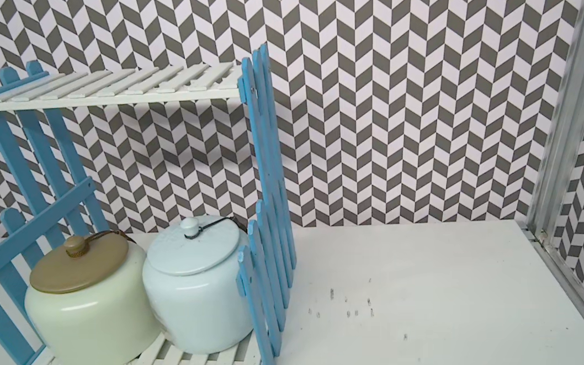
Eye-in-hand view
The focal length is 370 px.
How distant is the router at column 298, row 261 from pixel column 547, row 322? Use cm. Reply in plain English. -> There isn't a router in this view.
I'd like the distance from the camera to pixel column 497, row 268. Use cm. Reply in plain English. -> Around 52.7 centimeters.
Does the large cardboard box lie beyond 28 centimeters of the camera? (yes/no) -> This image doesn't seem to have a large cardboard box in it.
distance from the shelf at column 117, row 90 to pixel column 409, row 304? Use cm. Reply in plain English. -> ~41.3 centimeters
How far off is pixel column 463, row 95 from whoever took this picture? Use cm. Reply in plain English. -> Roughly 55.0 centimeters.
